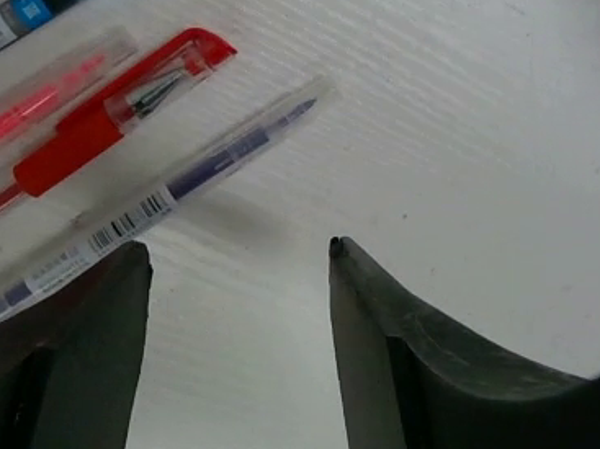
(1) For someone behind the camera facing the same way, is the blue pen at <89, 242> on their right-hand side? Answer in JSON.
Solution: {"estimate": "no"}
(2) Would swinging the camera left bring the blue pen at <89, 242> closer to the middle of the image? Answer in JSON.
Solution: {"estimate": "yes"}
